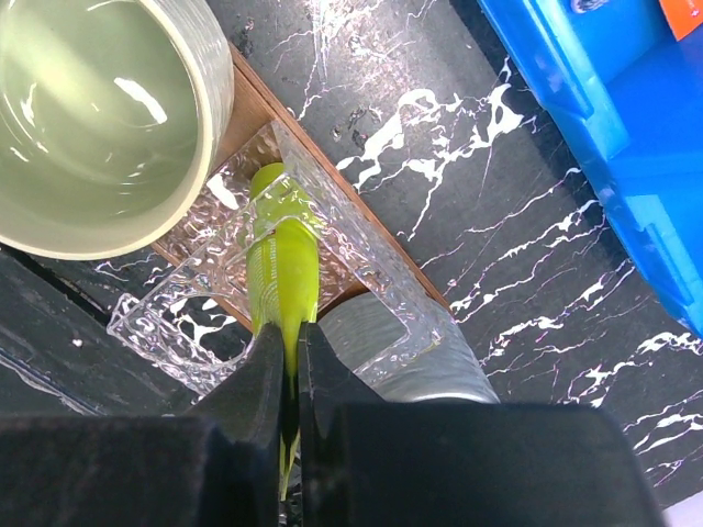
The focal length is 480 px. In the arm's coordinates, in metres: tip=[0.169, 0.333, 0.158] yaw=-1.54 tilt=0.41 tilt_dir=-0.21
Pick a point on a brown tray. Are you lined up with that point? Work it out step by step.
Brown tray: at (257, 93)
Spot straight below the gripper: (272, 311)
Gap right in the image: about 0.001 m
Gap up in the image: about 0.054 m
Image right, in the arm's axes = (cos(yaw), sin(yaw)) = (cos(-1.54), sin(-1.54)) = (0.031, -1.000)
Image up, in the arm's axes = (-sin(yaw), cos(yaw)) = (1.000, 0.031)
Move = gap right * image right + gap up * image up = 0.001 * (0.031, -1.000) + 0.054 * (1.000, 0.031) = (0.054, 0.001) m
Target = tip + move = (0.169, 0.333) + (0.054, 0.001) = (0.223, 0.334) m
Length of the move = sqrt(0.054^2 + 0.001^2) = 0.054 m
Lined up (within 0.02 m)? 0.054 >= 0.02, so no
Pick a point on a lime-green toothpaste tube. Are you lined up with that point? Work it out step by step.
Lime-green toothpaste tube: at (281, 262)
Spot straight below the gripper: (272, 311)
Gap right in the image: about 0.003 m
Gap up in the image: about 0.013 m
Image right, in the arm's axes = (cos(yaw), sin(yaw)) = (cos(-1.54), sin(-1.54)) = (0.031, -1.000)
Image up, in the arm's axes = (-sin(yaw), cos(yaw)) = (1.000, 0.031)
Move = gap right * image right + gap up * image up = 0.003 * (0.031, -1.000) + 0.013 * (1.000, 0.031) = (0.013, -0.003) m
Target = tip + move = (0.169, 0.333) + (0.013, -0.003) = (0.182, 0.330) m
Length of the move = sqrt(0.013^2 + (-0.003)^2) = 0.013 m
Lined up (within 0.02 m)? 0.013 < 0.02, so yes
